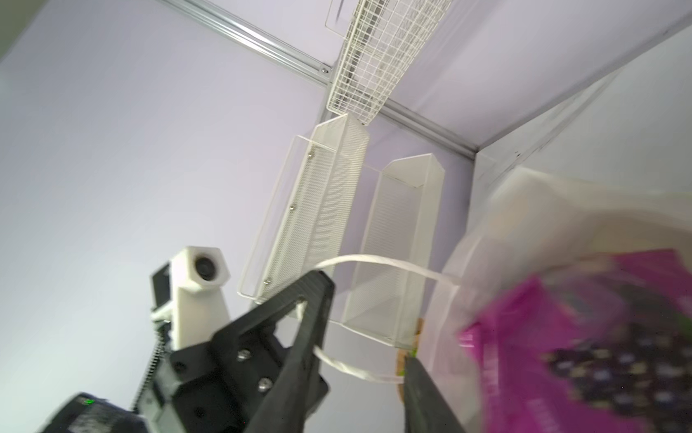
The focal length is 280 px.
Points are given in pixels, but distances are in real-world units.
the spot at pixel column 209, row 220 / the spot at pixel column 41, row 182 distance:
26 centimetres
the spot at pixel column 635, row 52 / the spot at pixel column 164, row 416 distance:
67 centimetres
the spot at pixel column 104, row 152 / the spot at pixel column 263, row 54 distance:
36 centimetres
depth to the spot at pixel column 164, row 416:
14 centimetres
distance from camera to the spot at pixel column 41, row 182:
47 centimetres
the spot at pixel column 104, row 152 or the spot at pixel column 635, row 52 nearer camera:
the spot at pixel column 635, row 52
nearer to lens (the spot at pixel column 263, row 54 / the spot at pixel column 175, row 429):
the spot at pixel column 175, row 429
